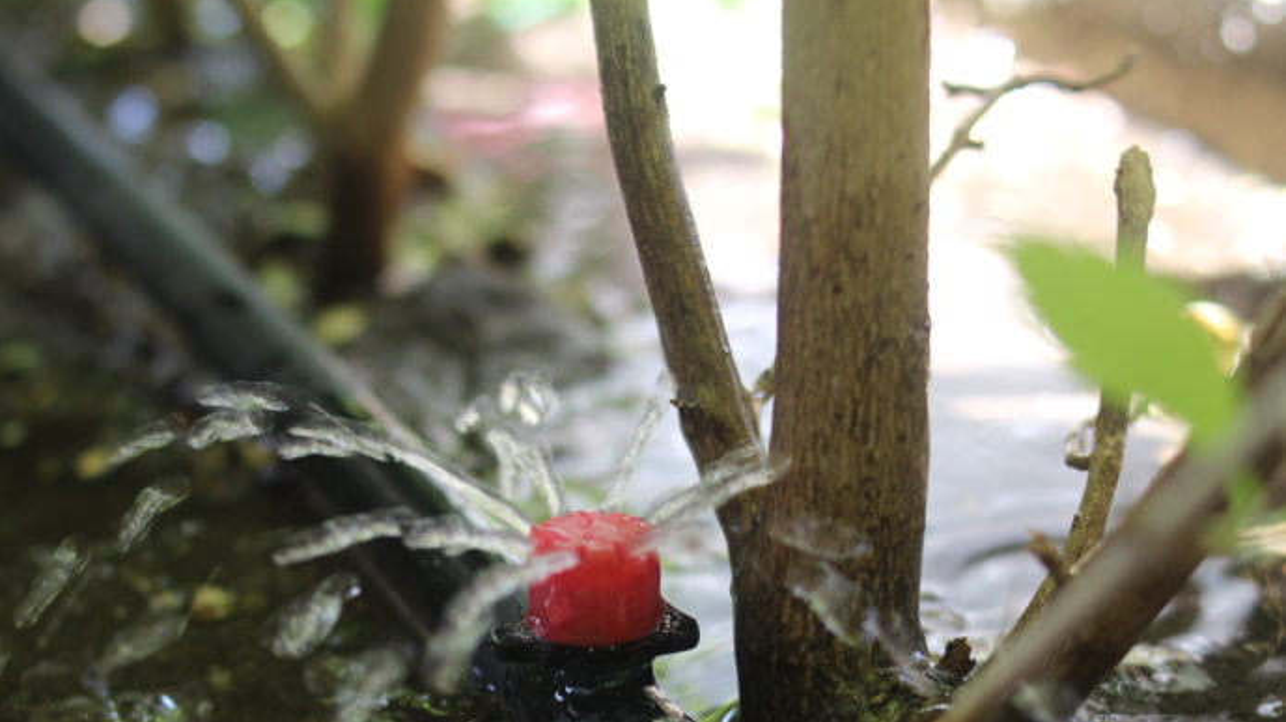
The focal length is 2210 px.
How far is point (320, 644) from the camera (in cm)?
33.0
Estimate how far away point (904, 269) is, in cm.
26.4
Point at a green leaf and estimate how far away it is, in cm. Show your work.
Pixel: (1130, 333)
Edges: (1016, 243), (1234, 418)
Apparent span = sqrt((1234 - 1016)**2 + (418 - 243)**2) = 280 px
Actual span ~ 2.6 cm
Distance = focal length * actual span / apparent span = 2210 * 2.6 / 280 = 20.5 cm
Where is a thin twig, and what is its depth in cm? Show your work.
Pixel: (1109, 398)
Edges: (1023, 625), (1143, 152)
Apparent span = sqrt((1143 - 1023)**2 + (625 - 152)**2) = 488 px
Actual span ~ 5.8 cm
Distance = focal length * actual span / apparent span = 2210 * 5.8 / 488 = 26.3 cm
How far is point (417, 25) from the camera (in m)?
0.453
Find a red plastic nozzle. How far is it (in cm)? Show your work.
Pixel: (596, 581)
Edges: (587, 646), (605, 512)
Apparent span = sqrt((605 - 587)**2 + (646 - 512)**2) = 135 px
Actual span ~ 1.7 cm
Distance = focal length * actual span / apparent span = 2210 * 1.7 / 135 = 27.8 cm
